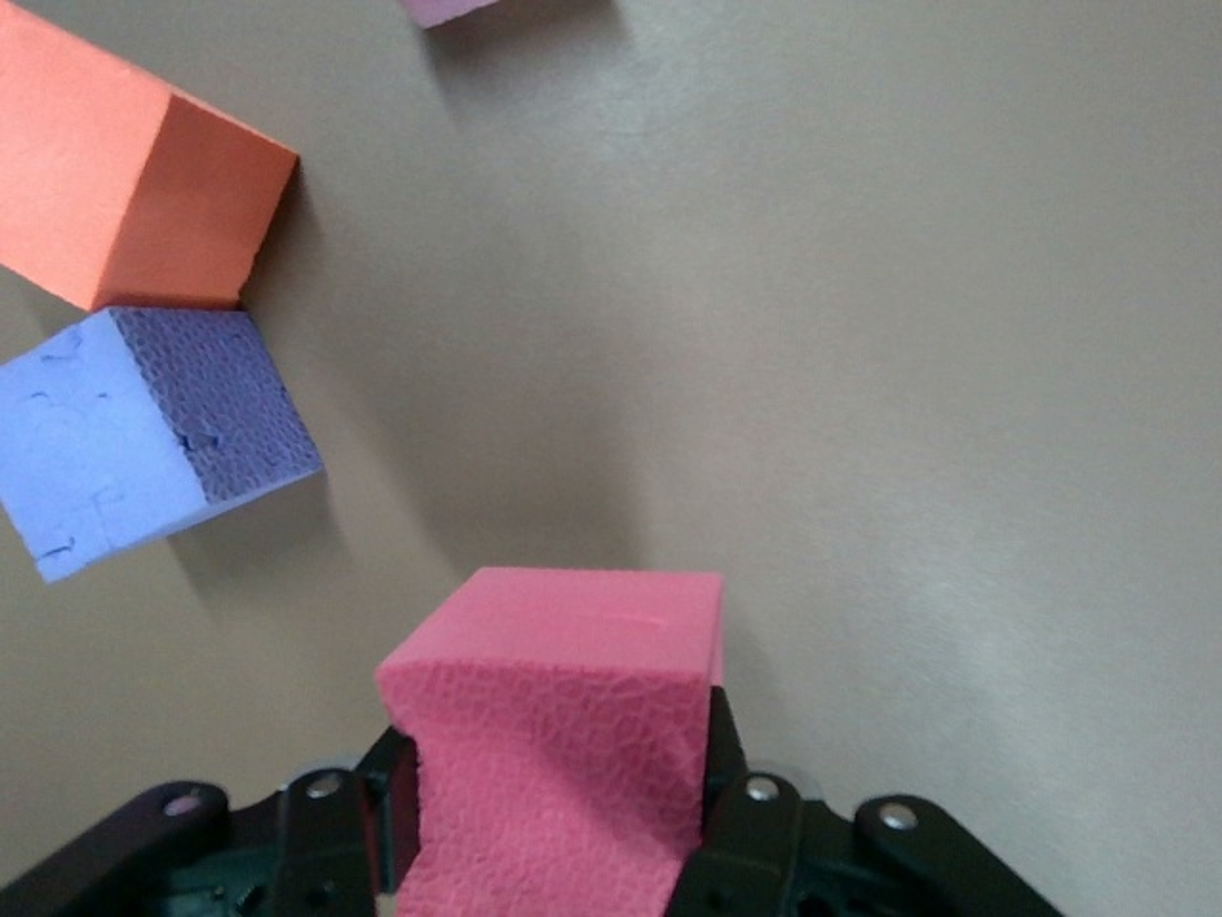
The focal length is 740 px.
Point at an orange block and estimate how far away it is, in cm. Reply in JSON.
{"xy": [138, 195], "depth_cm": 19.1}
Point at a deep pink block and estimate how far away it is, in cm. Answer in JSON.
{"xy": [548, 692], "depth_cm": 12.4}
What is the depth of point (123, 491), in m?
0.203
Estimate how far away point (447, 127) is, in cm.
23.3
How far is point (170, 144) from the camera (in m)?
0.191
